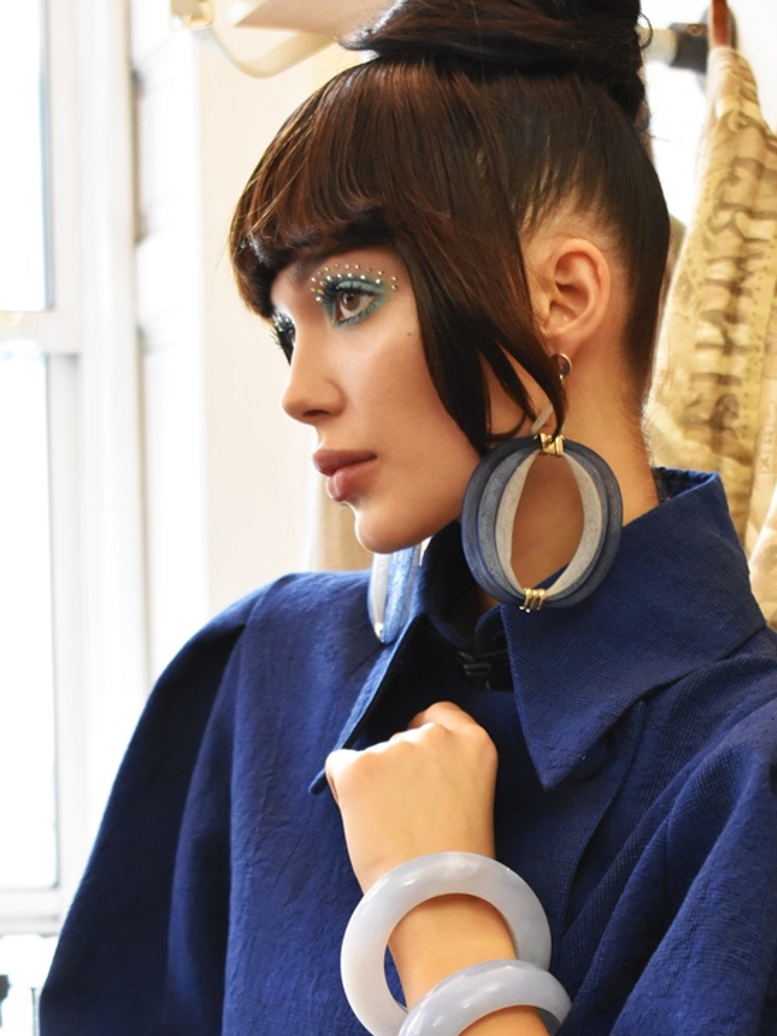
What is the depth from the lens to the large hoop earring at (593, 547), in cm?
146.0
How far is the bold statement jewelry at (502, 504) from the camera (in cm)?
146.0
